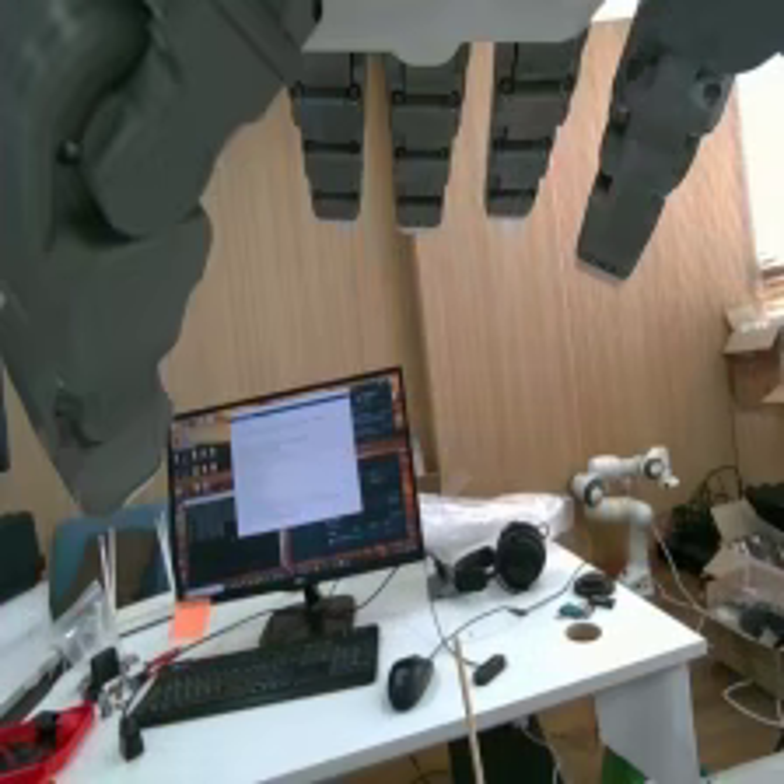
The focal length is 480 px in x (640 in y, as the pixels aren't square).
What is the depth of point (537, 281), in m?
2.648
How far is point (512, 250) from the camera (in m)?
2.628
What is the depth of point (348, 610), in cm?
103.8
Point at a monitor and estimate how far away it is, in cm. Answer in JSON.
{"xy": [299, 488], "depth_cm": 103.1}
